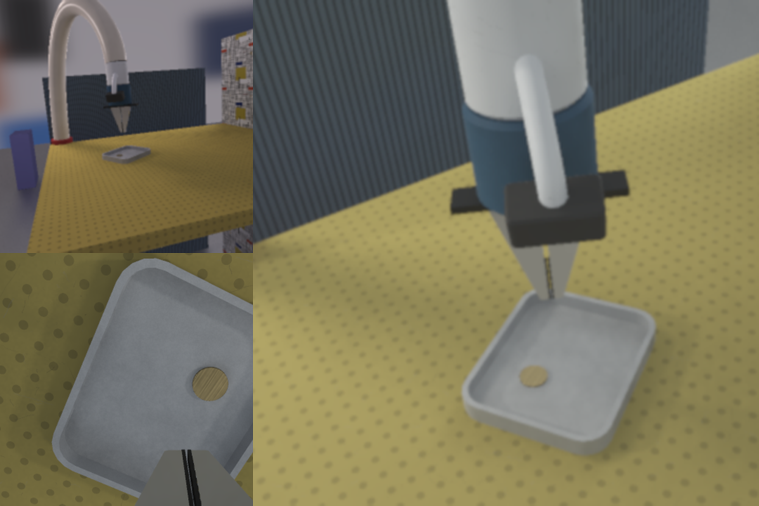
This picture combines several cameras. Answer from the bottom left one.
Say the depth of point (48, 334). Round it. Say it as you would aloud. Nineteen centimetres
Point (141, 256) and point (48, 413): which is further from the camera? Point (48, 413)
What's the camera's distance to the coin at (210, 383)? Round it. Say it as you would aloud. Eighteen centimetres
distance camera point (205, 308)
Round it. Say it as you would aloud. Seventeen centimetres
